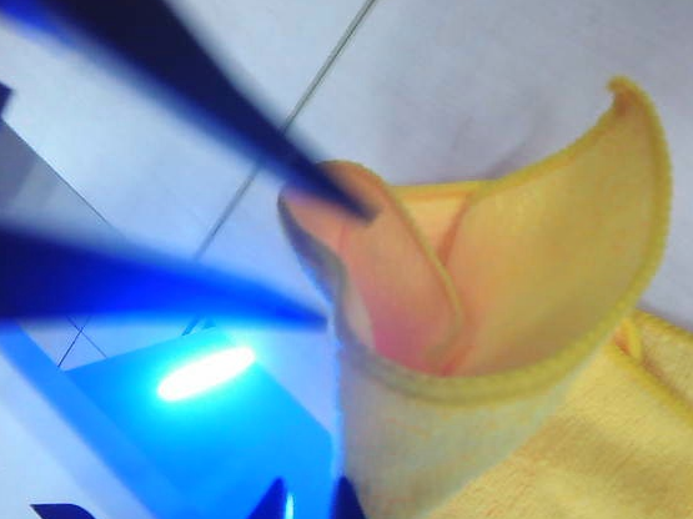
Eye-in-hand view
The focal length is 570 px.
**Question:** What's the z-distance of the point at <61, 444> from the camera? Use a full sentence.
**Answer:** The point at <61, 444> has a depth from the camera of 29.4 centimetres.

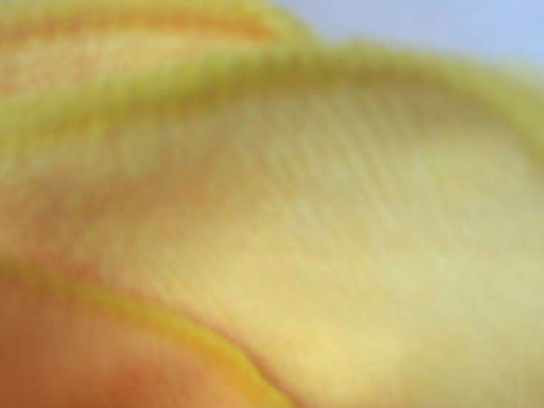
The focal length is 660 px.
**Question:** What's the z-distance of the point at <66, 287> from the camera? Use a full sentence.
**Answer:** The point at <66, 287> has a depth from the camera of 11.2 centimetres.

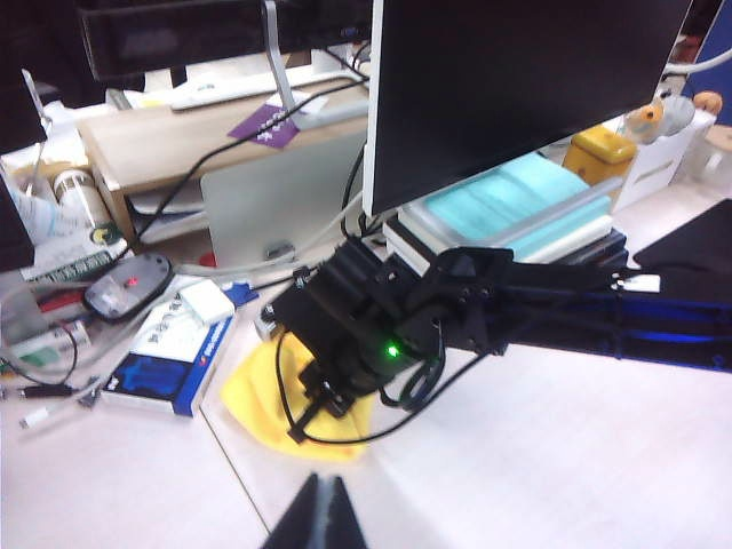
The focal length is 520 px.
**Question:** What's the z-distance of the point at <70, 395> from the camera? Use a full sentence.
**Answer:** The point at <70, 395> has a depth from the camera of 55.9 centimetres.

